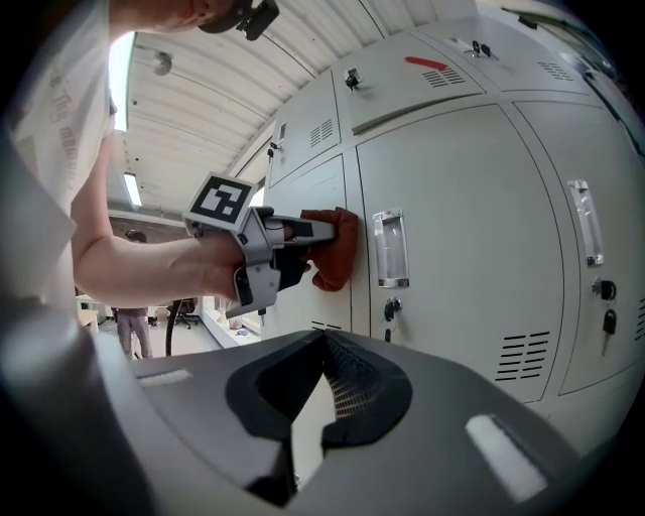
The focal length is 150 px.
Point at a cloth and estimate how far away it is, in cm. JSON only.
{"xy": [333, 252], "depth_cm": 20.9}
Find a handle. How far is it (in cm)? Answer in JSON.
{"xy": [389, 250], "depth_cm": 20.5}
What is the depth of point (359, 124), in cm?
23.0
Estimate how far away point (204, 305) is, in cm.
305.0
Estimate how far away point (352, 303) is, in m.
0.23
